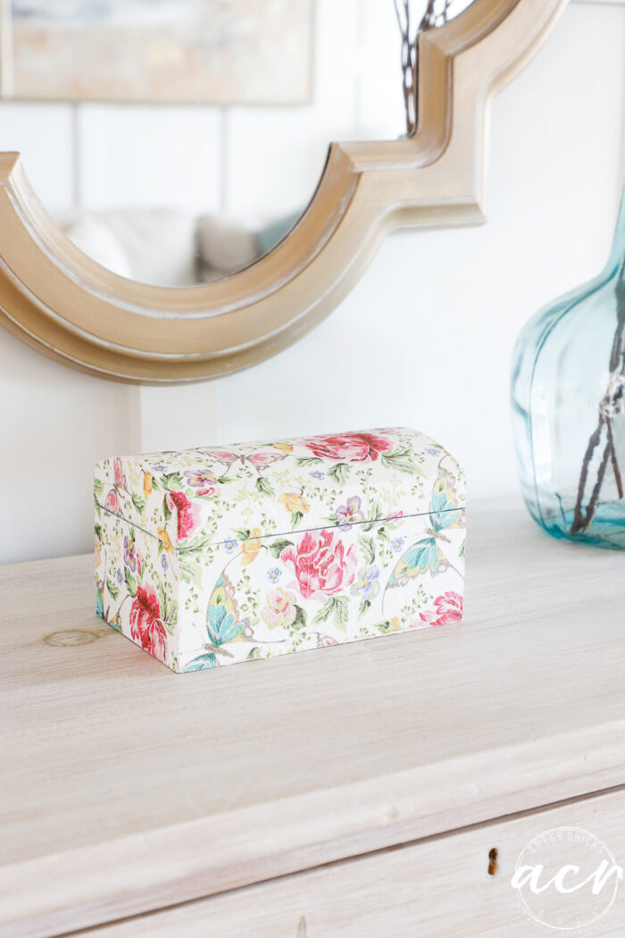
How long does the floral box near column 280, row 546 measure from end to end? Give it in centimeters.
Around 24.1 centimeters
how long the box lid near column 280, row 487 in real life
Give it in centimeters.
Around 23.9 centimeters
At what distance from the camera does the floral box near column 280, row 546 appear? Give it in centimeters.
Around 98.4 centimeters
